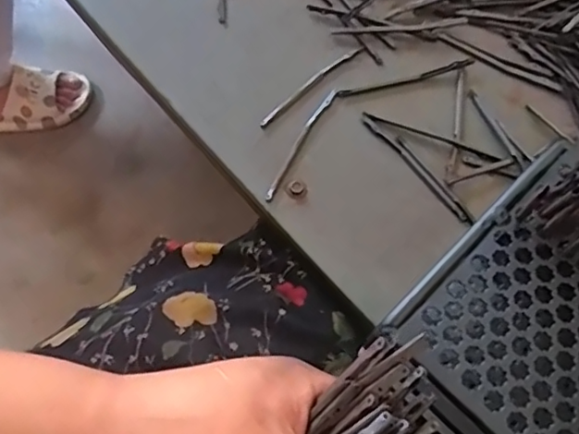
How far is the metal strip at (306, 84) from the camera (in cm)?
41.6
